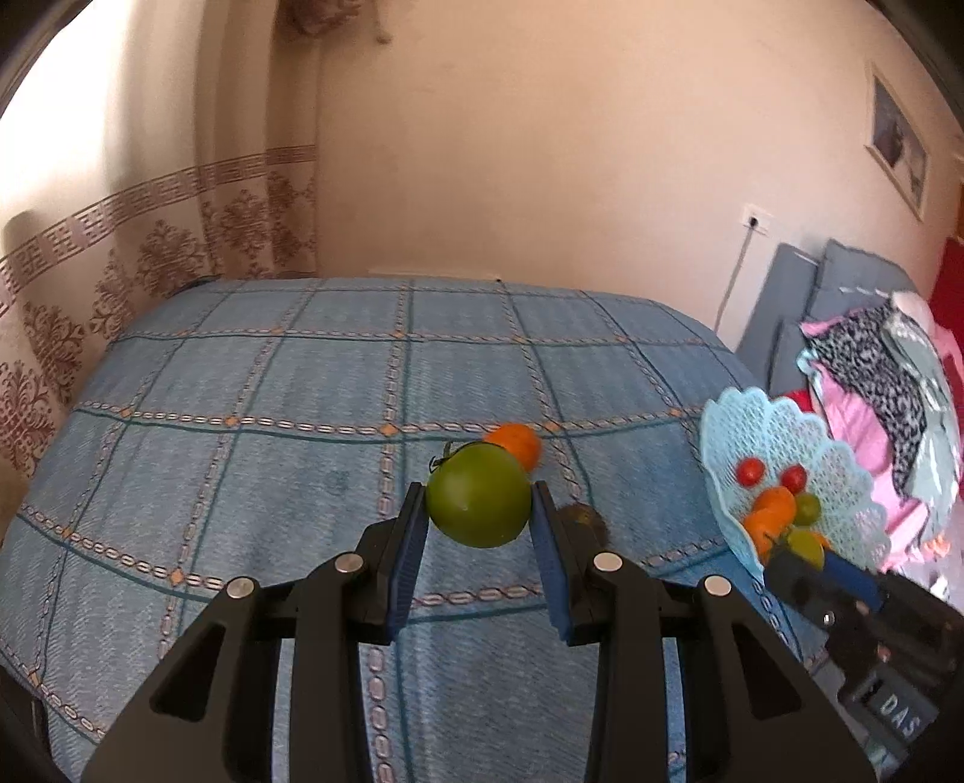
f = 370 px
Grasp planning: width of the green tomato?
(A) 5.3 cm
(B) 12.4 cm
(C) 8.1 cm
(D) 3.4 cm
(D) 3.4 cm
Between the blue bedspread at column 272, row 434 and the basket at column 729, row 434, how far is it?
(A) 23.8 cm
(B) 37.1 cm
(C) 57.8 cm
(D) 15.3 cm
(B) 37.1 cm
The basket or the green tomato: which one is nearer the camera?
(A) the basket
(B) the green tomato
(B) the green tomato
